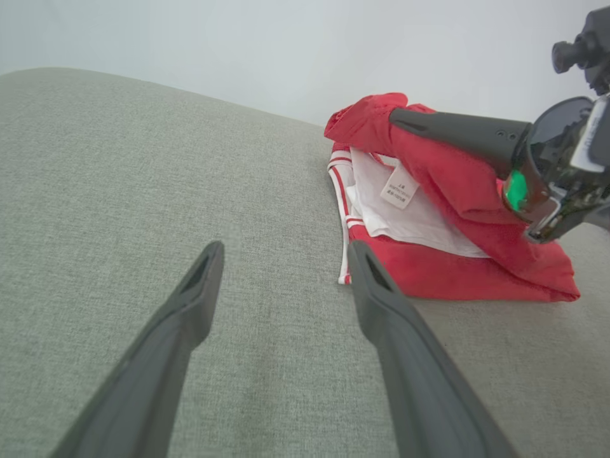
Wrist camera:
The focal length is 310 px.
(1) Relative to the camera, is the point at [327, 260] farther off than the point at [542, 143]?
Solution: yes
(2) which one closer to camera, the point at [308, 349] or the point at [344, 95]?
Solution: point at [308, 349]
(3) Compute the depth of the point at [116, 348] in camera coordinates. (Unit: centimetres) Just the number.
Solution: 14.4
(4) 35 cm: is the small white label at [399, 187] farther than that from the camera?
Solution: no
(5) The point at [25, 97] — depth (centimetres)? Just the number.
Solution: 27.5
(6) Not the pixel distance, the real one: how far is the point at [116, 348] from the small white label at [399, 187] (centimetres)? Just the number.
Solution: 20.5
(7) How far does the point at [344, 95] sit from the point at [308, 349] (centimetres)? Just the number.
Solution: 50.6
